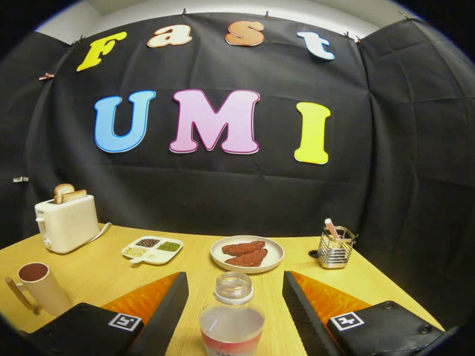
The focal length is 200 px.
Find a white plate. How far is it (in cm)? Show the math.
Pixel: (273, 257)
Edges: (210, 254), (283, 254)
Size in the image = 283 − 210 = 73 px
True size ≈ 19.1 cm
Distance from the camera = focal length × true size ÷ size in the image = 200 × 19.1 ÷ 73 = 52.3 cm
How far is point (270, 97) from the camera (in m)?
0.694
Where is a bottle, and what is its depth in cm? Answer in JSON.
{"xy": [230, 317], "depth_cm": 12.6}
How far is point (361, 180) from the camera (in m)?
0.764
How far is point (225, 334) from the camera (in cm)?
11.8
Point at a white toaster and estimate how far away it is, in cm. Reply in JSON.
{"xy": [73, 221], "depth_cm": 42.0}
